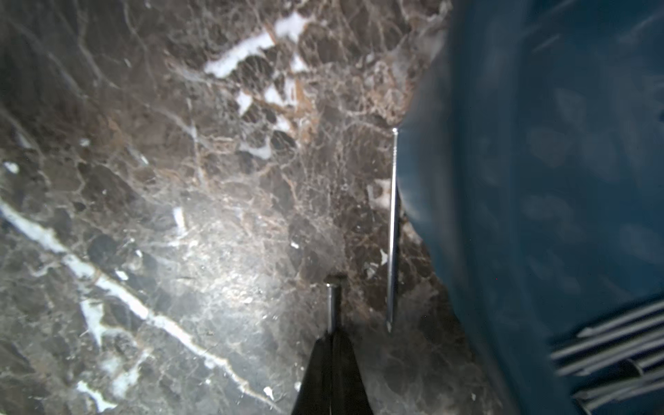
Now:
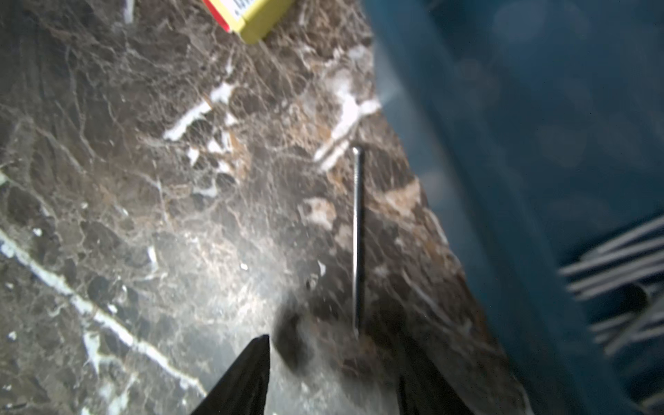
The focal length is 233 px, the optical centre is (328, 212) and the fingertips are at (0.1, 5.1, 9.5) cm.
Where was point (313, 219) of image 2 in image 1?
[382, 203]
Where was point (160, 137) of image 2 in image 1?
[199, 69]
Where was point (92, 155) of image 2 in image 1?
[98, 75]
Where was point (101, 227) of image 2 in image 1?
[109, 174]
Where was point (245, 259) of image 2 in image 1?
[297, 237]
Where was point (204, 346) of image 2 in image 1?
[237, 325]
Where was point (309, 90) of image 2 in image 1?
[403, 48]
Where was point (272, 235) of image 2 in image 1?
[333, 215]
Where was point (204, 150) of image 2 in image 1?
[259, 98]
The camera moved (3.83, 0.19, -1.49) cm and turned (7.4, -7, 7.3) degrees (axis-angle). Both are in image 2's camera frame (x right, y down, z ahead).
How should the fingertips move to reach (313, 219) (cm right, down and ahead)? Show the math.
Same point in image 1: (382, 203)
Lens distortion: small
Corrected for the turn = (382, 203) rotated by (-7.4, 7, -7.3) degrees = (413, 224)
Shift in x = 413 - 313 = 100 px
Pixels from centre = 413 - 328 = 85 px
Depth = (focal length · move right - pixels from centre · move ahead) / shift = (233 · 3.83 - 85 · (-1.49)) / 100 = (892.39 - (-126.65)) / 100 = 1019.04 / 100 = 10.2 cm
Right of the camera = (x - centre x) · depth / focal length = (313 - 328) · 10.2 / 233 = -0.7 cm
Down from the camera = (y - centre y) · depth / focal length = (219 - 212) · 10.2 / 233 = 0.3 cm
From the fingertips = (right, down, depth) - fingertips = (-0.7, 0.3, 10.2) - (0.1, 5.1, 9.5) = (-0.8, -4.8, 0.7) cm
Between the fingers? no
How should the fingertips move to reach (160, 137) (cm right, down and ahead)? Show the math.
Same point in image 1: (199, 69)
Lens distortion: small
Corrected for the turn = (199, 69) rotated by (-7.4, 7, -7.3) degrees = (227, 128)
Shift in x = 227 - 160 = 67 px
Pixels from centre = 227 - 328 = -101 px
Depth = (focal length · move right - pixels from centre · move ahead) / shift = (233 · 3.83 - (-101) · (-1.49)) / 67 = (892.39 - 150.49) / 67 = 741.9 / 67 = 11.1 cm
Right of the camera ≈ -8.0 cm
Down from the camera ≈ -3.3 cm
From the fingertips = (right, down, depth) - fingertips = (-8.0, -3.3, 11.1) - (0.1, 5.1, 9.5) = (-8.1, -8.4, 1.6) cm
Between the fingers? no
